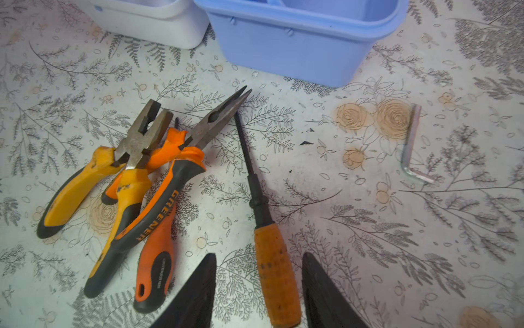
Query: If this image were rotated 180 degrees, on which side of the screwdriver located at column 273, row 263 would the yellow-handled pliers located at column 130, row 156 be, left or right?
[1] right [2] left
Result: 1
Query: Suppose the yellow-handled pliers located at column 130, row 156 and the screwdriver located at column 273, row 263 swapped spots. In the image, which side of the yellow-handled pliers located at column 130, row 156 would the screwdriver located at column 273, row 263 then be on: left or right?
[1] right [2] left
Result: 2
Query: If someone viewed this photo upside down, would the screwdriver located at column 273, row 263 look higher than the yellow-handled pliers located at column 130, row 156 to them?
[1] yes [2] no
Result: 1
